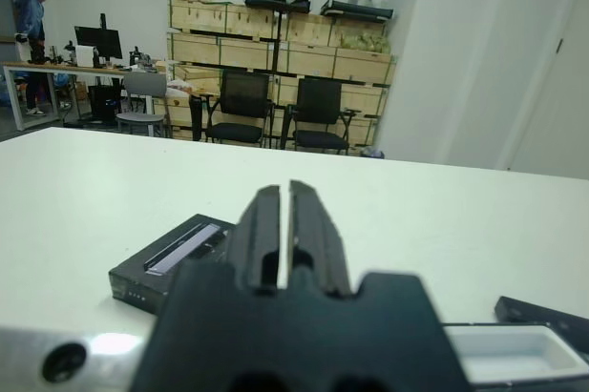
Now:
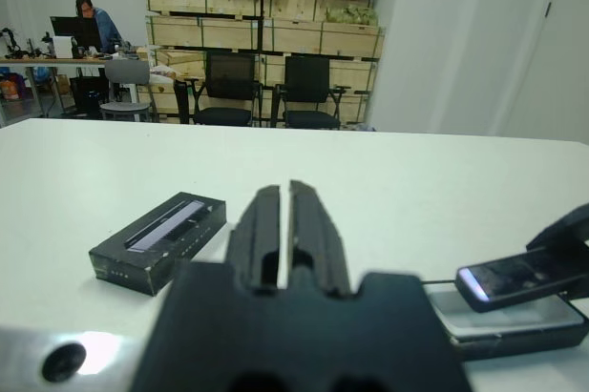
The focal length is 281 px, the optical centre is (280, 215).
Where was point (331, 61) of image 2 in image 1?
[343, 85]
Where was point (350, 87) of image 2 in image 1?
[360, 111]
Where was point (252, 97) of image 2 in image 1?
[264, 115]
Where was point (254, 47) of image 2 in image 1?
[269, 67]
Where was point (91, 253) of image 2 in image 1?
[110, 273]
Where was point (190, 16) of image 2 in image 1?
[209, 35]
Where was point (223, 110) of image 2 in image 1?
[235, 126]
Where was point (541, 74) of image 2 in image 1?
[550, 109]
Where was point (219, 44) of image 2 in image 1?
[235, 63]
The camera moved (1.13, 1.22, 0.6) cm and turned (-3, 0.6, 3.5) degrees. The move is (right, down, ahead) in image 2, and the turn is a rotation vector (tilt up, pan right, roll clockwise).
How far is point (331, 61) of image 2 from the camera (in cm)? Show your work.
Same point in image 1: (343, 85)
Lens distortion: small
Corrected for the turn = (343, 85) rotated by (3, -0.6, -3.5) degrees = (333, 63)
Shift in x = 333 − 331 = 2 px, too small to triangulate
Estimated depth ≈ 204.8 cm
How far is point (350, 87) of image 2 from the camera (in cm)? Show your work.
Same point in image 1: (360, 111)
Lens distortion: small
Corrected for the turn = (360, 111) rotated by (3, -0.6, -3.5) degrees = (351, 90)
Shift in y = 90 − 87 = 3 px, too small to triangulate
Estimated depth ≈ 213.9 cm
